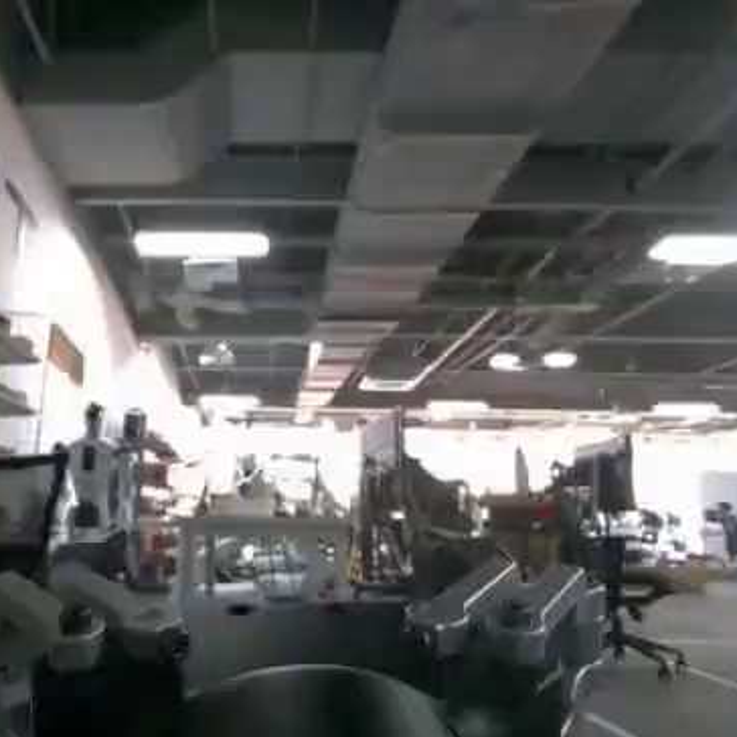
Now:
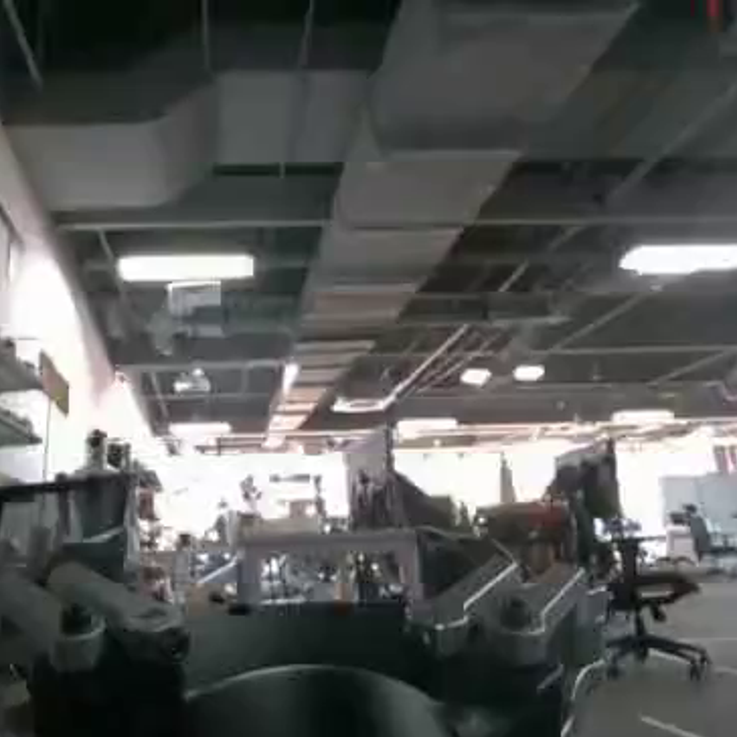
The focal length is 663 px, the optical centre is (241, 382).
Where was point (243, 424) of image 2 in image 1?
[273, 398]
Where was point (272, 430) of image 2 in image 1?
[301, 405]
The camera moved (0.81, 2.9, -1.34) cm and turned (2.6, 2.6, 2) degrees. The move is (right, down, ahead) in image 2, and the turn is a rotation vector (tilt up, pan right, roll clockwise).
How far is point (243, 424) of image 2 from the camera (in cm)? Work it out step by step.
Match in image 1: (273, 398)
Lens distortion: small
Without the rotation = (273, 398) rotated by (-2.6, -2.6, -2) degrees = (244, 428)
Disparity in y = 428 - 424 = 4 px, too small to triangulate
Depth by eye ~ 470.7 cm
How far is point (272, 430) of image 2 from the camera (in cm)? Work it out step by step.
Match in image 1: (301, 405)
Lens distortion: small
Without the rotation = (301, 405) rotated by (-2.6, -2.6, -2) degrees = (272, 433)
Disparity in y = 433 - 430 = 3 px, too small to triangulate
Depth by eye ~ 465.9 cm
